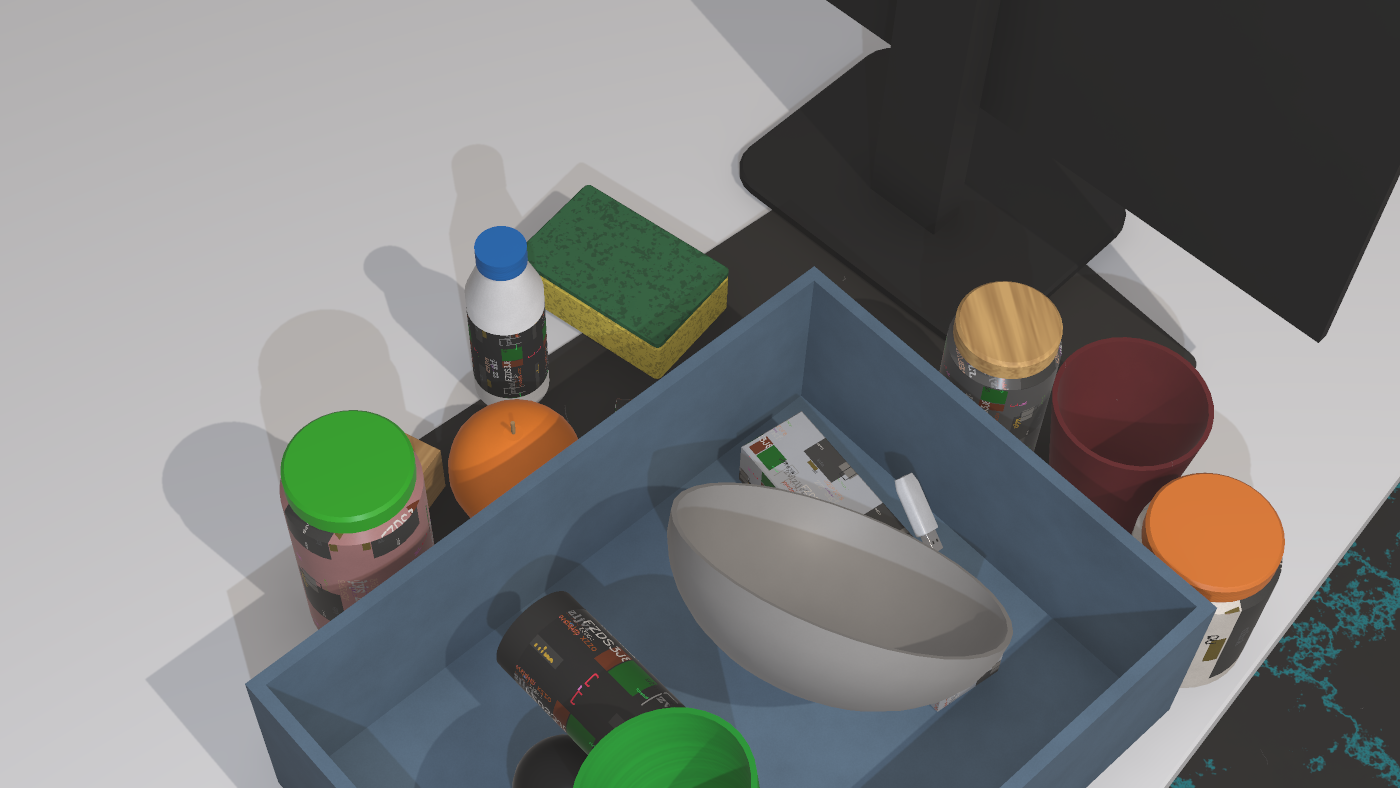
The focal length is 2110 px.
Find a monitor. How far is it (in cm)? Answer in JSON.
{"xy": [1122, 106], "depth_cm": 120.3}
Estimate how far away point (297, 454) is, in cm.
110.1
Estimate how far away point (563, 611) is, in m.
1.113
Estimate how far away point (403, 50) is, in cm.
147.0
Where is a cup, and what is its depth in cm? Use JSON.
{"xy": [1126, 422], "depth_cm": 126.1}
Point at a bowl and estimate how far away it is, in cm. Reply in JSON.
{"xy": [833, 591], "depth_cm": 118.5}
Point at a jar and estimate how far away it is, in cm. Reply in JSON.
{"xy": [352, 507], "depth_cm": 108.3}
